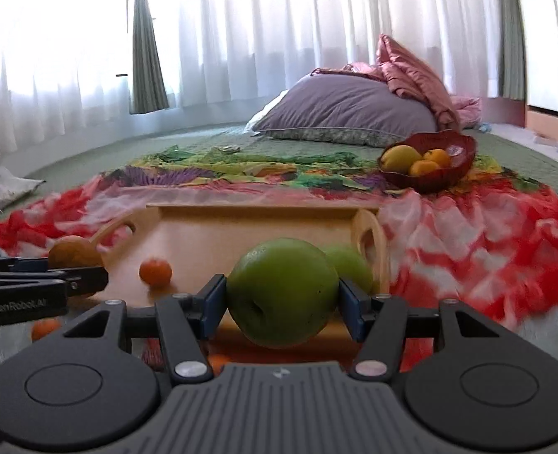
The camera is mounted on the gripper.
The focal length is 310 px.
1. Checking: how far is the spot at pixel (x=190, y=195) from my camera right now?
566 millimeters
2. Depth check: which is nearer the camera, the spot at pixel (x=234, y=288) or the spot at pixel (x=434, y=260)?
The spot at pixel (x=234, y=288)
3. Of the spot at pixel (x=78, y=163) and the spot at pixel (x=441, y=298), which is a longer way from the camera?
The spot at pixel (x=78, y=163)
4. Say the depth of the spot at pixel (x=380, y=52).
1075 millimeters
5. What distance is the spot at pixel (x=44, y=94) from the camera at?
1015 millimeters
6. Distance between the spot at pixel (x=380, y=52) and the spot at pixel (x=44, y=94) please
1507 millimeters
